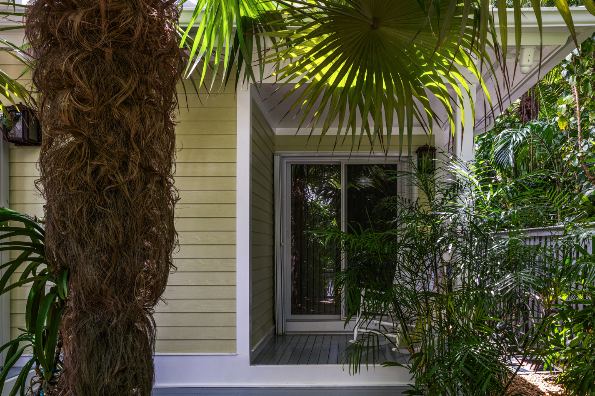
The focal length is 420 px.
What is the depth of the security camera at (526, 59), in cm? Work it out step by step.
Edge pixels: (527, 46), (525, 73)
Physical size: about 19.6 cm
Size in pixels = sqrt((527 - 525)^2 + (73 - 46)^2) = 27 px
Depth = focal length * physical size / size in pixels = 420 * 19.6 / 27 = 304.9 cm
